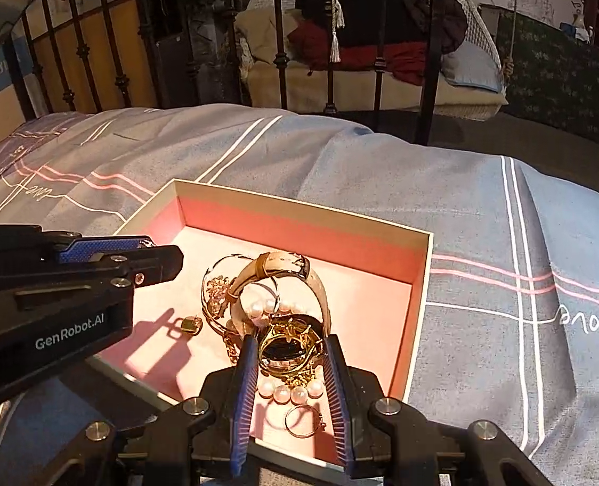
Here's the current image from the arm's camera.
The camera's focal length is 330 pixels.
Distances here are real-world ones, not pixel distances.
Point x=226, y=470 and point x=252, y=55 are 1458 millimeters apart.
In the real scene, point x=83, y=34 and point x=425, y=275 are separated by 1007 millimeters, point to point.
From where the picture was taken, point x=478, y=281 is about 221 millimeters away.
